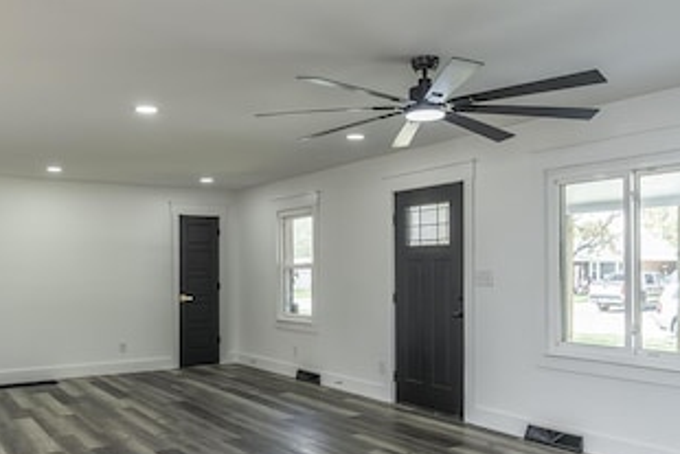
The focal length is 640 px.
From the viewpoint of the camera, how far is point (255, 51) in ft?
11.2

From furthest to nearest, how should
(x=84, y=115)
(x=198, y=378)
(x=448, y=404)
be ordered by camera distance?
(x=198, y=378) → (x=448, y=404) → (x=84, y=115)

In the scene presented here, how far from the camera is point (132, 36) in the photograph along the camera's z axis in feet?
10.3

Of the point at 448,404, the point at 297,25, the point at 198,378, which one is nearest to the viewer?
the point at 297,25

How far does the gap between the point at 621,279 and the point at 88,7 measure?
390 centimetres

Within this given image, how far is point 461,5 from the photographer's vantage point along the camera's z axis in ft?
9.70

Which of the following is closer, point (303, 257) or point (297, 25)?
point (297, 25)

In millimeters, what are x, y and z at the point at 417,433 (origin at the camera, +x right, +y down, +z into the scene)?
(632, 1717, 5170)

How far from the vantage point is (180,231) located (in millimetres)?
8736

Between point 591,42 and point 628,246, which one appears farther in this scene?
point 628,246

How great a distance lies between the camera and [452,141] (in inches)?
232

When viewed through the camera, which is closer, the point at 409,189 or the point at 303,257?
the point at 409,189

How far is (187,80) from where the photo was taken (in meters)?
3.85

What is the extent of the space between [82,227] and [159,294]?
1.34m

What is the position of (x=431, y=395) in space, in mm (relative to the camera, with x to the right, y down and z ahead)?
(843, 1609, 5941)

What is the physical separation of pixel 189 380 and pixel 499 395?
3.91m

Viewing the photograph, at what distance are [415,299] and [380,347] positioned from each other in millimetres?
730

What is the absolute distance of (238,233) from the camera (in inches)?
363

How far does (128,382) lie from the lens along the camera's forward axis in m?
7.39

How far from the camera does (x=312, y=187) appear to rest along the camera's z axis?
7667 mm

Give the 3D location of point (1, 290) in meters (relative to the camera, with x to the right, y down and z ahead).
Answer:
(-4.10, 0.78, 7.36)

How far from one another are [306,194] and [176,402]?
2.91m

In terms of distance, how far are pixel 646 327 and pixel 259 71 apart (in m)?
3.15
